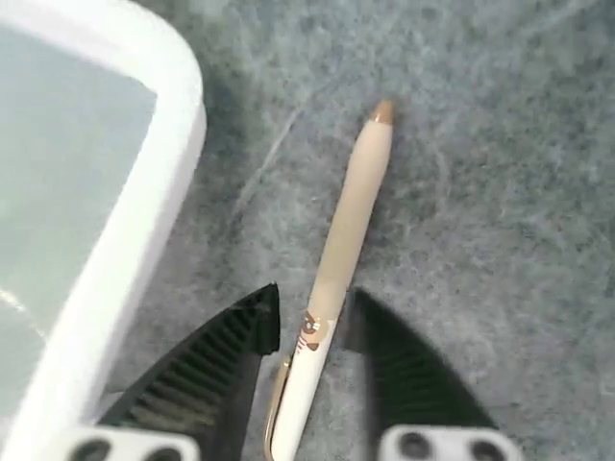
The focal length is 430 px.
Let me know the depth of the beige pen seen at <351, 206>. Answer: Maybe 0.129 meters.
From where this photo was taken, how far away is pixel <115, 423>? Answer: About 0.079 meters.
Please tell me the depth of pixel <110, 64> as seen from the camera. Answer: It's 0.121 meters away.
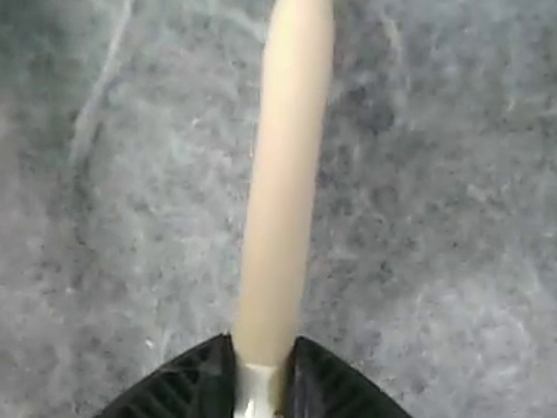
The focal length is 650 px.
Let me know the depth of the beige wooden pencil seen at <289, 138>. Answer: Maybe 0.111 meters.
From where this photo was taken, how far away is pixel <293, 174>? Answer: About 0.113 meters.
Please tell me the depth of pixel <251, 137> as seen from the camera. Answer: It's 0.126 meters away.
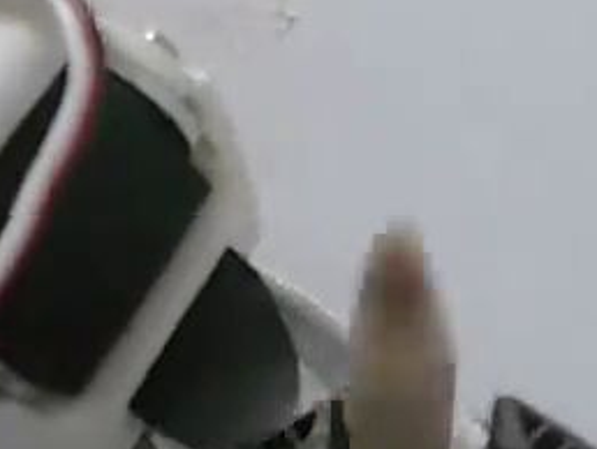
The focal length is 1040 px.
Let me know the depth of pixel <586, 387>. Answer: Maybe 0.604 meters.
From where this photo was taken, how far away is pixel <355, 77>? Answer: About 0.703 meters.
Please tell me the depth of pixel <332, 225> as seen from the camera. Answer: It's 0.736 meters away.
